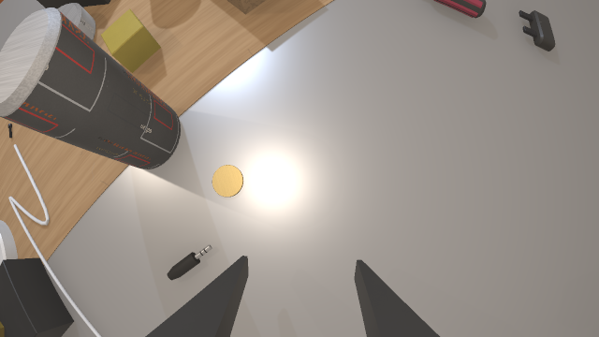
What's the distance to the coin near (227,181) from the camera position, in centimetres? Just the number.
19.3
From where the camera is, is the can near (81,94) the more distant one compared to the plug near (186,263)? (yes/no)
no
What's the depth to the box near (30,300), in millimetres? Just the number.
147
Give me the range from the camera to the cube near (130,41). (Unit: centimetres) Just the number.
18.8
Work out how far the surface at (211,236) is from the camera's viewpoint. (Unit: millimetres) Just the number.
189
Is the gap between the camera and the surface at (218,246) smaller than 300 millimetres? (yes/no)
yes
